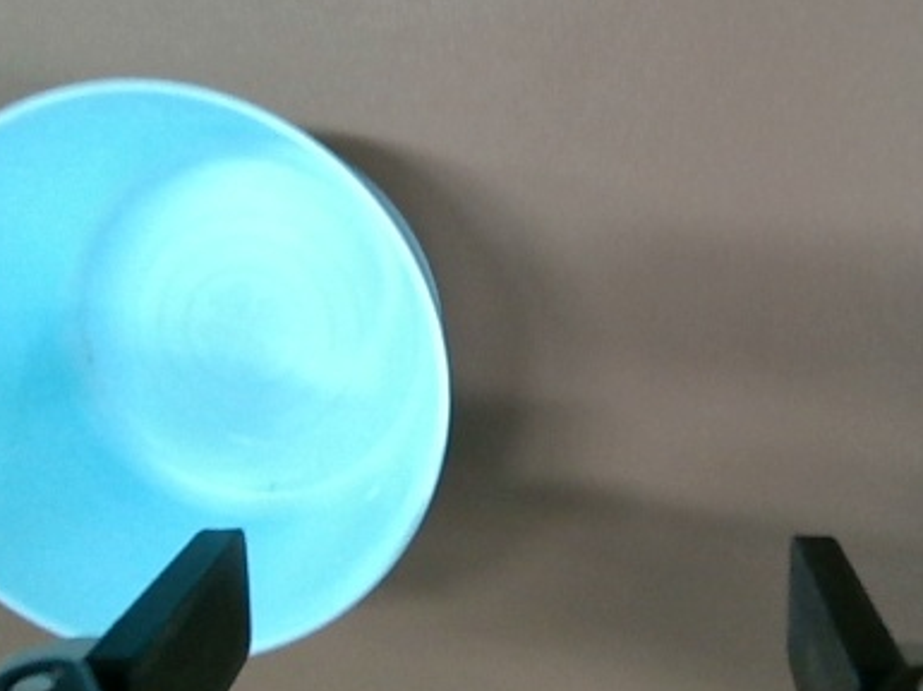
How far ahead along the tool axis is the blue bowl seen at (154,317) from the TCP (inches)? 2.4 in
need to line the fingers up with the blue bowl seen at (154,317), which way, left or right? left
